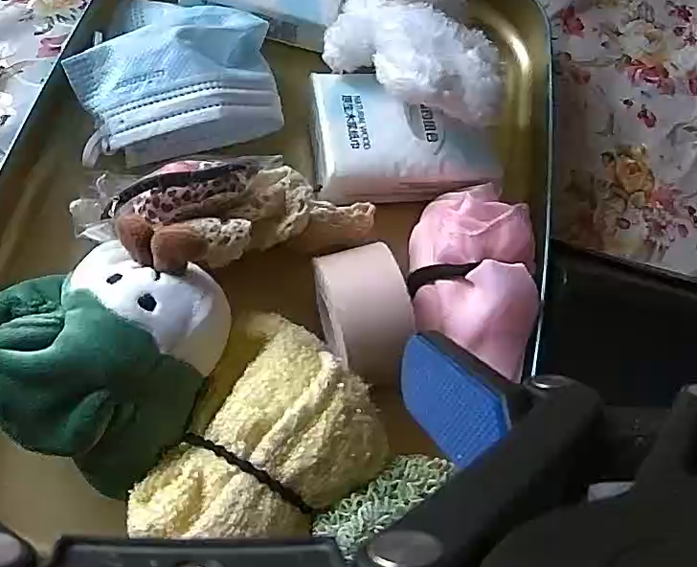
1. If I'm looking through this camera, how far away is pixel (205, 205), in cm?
It's about 21.6 cm away.
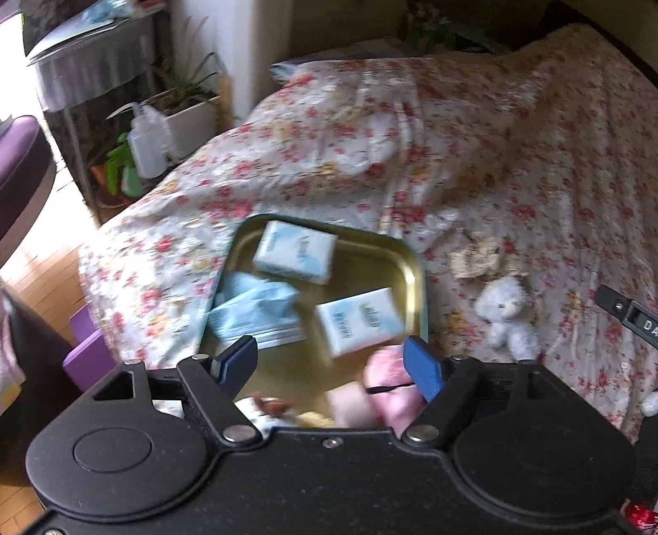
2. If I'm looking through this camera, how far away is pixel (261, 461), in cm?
It's about 5.2 cm away.
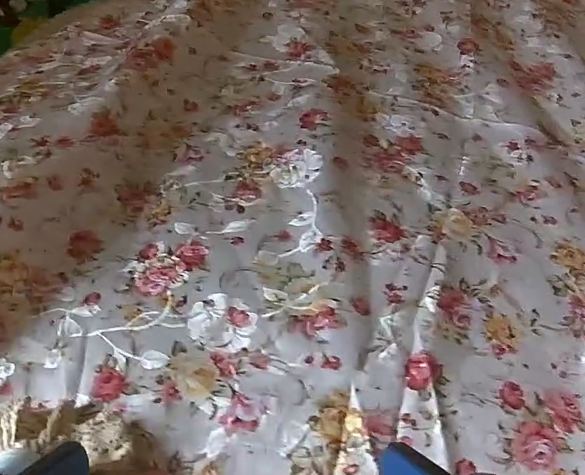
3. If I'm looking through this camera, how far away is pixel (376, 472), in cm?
It's about 22.9 cm away.
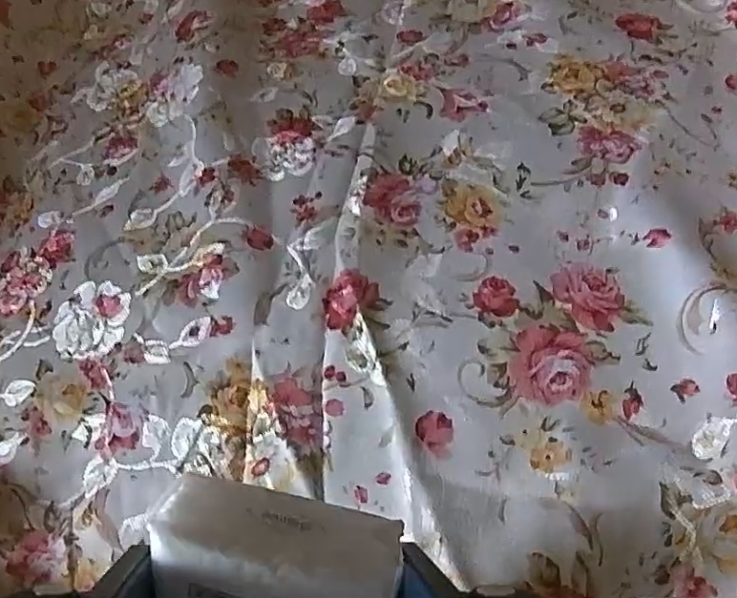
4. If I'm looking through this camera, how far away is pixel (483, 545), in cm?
It's about 19.0 cm away.
